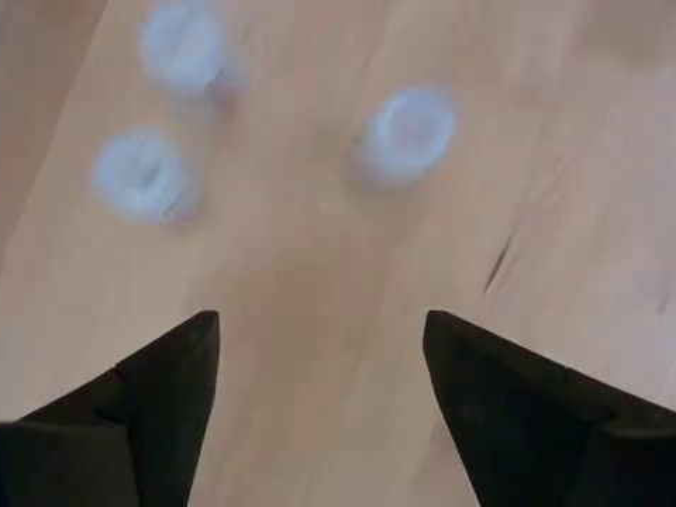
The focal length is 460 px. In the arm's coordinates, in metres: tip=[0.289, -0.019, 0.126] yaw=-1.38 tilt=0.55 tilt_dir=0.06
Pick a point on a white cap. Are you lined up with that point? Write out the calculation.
White cap: at (182, 37)
Where the gripper would land: (278, 343)
Error right in the image: about -0.042 m
Error up in the image: about 0.116 m
Image right, in the arm's axes = (cos(yaw), sin(yaw)) = (cos(-1.38), sin(-1.38)) = (0.190, -0.982)
Image up, in the arm's axes = (-sin(yaw), cos(yaw)) = (0.982, 0.190)
Move = error right * image right + error up * image up = -0.042 * (0.190, -0.982) + 0.116 * (0.982, 0.190) = (0.106, 0.063) m
Goal = tip + move = (0.289, -0.019) + (0.106, 0.063) = (0.395, 0.044) m
Length of the move = sqrt(0.106^2 + 0.063^2) = 0.123 m
Lined up (within 0.02 m)? 0.123 >= 0.02, so no
